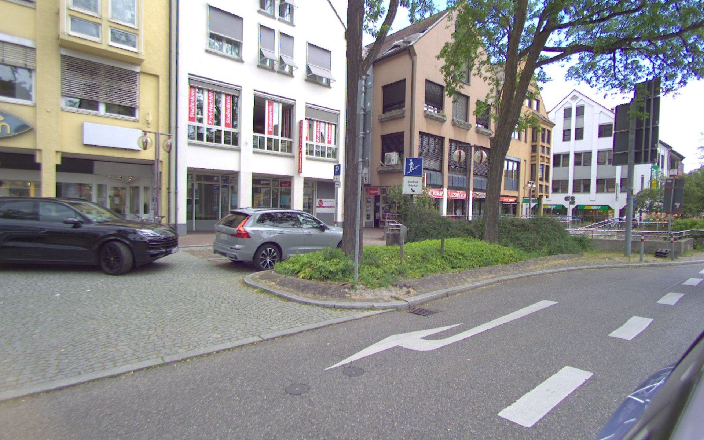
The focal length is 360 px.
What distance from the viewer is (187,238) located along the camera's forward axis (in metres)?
15.6

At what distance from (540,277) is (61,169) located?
18.3 m

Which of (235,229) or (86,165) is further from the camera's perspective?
(86,165)

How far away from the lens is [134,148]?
14.9 metres

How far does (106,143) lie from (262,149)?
6.88 metres

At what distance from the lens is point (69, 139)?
1366 cm

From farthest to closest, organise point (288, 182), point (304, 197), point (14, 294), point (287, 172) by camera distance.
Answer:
1. point (304, 197)
2. point (288, 182)
3. point (287, 172)
4. point (14, 294)

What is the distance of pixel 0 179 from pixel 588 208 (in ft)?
212

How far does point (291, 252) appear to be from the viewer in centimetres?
1030

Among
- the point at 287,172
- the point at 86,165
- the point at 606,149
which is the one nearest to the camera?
the point at 86,165

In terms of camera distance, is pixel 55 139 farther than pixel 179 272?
Yes

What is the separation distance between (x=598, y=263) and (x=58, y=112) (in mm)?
18977

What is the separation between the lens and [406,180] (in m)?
15.0

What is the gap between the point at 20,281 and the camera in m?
7.47

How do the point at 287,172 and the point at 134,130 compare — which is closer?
the point at 134,130

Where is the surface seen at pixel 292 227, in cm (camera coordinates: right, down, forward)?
(-157, 32, 1035)

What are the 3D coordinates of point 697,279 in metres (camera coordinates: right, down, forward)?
(8.69, 1.51, 9.02)

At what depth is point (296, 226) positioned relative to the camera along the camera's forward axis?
1043 centimetres

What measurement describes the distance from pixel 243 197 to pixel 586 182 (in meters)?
45.4

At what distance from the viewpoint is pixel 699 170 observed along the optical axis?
3498 centimetres

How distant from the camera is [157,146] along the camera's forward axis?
15616mm

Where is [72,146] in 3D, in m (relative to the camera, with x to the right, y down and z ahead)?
(-10.36, -2.53, 13.73)

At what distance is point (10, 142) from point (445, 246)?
1496 centimetres
